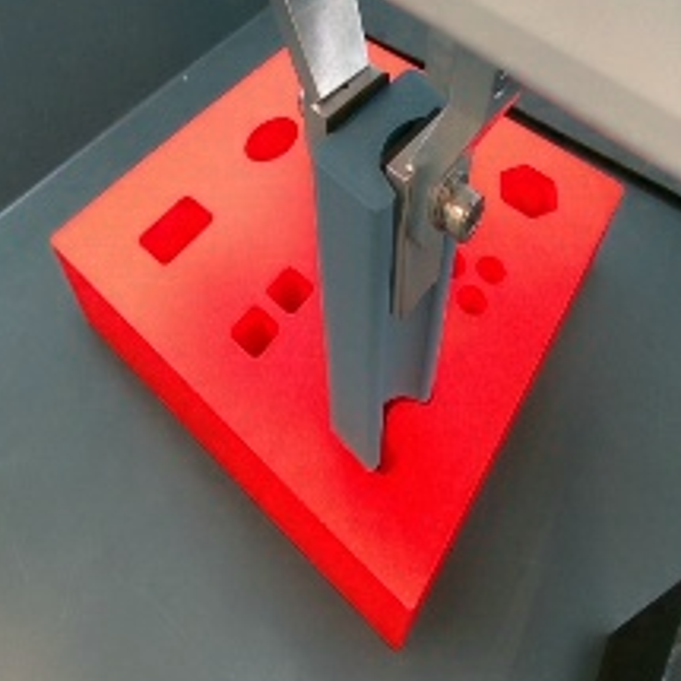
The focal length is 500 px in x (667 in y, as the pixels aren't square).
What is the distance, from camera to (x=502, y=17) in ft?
0.23

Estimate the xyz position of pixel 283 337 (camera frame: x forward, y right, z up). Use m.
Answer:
(0.230, -0.026, 0.001)

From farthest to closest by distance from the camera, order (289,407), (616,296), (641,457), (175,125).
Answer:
(175,125) → (616,296) → (641,457) → (289,407)

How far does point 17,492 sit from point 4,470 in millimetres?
14

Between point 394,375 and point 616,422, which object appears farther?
point 616,422

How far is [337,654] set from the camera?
0.21 m

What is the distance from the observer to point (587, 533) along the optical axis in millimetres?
238

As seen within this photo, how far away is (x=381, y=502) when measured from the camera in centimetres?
19.3

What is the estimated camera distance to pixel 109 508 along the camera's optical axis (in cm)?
24.4

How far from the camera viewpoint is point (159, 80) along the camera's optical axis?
1.342ft

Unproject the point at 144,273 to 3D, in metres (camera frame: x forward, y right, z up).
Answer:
(0.249, -0.098, 0.025)

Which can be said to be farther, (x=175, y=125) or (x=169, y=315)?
(x=175, y=125)

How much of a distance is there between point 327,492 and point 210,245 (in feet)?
0.40

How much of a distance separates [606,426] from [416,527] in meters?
0.14

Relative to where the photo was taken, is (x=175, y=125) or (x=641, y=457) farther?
(x=175, y=125)

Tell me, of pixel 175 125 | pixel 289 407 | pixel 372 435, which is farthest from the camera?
pixel 175 125

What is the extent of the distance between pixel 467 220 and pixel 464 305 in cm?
14.2

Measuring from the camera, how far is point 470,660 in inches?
8.32

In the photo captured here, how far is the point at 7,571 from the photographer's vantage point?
22.8cm

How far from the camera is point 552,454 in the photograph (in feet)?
0.85

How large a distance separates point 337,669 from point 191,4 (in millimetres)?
390

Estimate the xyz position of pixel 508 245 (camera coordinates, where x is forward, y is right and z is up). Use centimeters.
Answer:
(26.0, 8.9, 3.8)

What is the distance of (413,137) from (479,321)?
0.12 m
